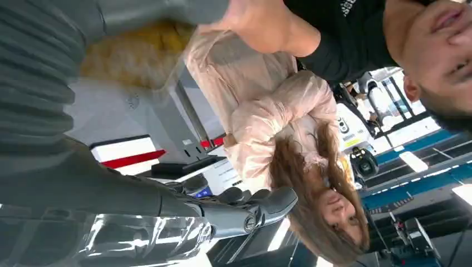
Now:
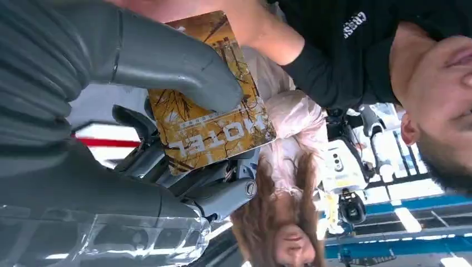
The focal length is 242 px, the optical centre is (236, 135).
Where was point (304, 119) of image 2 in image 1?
[316, 95]
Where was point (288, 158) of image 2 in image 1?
[309, 133]
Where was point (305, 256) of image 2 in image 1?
[348, 212]
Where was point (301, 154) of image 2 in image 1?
[319, 127]
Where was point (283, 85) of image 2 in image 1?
[288, 70]
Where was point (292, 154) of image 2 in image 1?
[311, 129]
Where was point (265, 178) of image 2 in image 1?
[296, 155]
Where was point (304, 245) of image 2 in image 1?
[344, 204]
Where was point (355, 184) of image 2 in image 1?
[363, 141]
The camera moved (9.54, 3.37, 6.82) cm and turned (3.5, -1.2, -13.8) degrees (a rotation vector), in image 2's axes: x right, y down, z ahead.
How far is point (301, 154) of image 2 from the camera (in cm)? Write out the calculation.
Same point in image 1: (319, 127)
Lens distortion: small
Corrected for the turn = (319, 127) rotated by (-3.5, 1.2, 13.8) degrees = (323, 162)
Disparity in x = 323 - 301 = 22 px
Pixels from centre = 323 - 236 = 87 px
Depth = (focal length · move right - pixels from centre · move ahead) / disparity = (242 · 9.54 - 87 · 6.82) / 22 = (2308.68 - 593.34) / 22 = 1715.34 / 22 = 78.0 cm
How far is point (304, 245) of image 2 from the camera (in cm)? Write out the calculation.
Same point in image 1: (344, 204)
Lens distortion: small
Corrected for the turn = (344, 204) rotated by (-3.5, 1.2, 13.8) degrees = (331, 246)
Disparity in x = 331 - 304 = 27 px
Pixels from centre = 331 - 236 = 95 px
Depth = (focal length · move right - pixels from centre · move ahead) / disparity = (242 · 9.54 - 95 · 6.82) / 27 = (2308.68 - 647.9) / 27 = 1660.78 / 27 = 61.5 cm
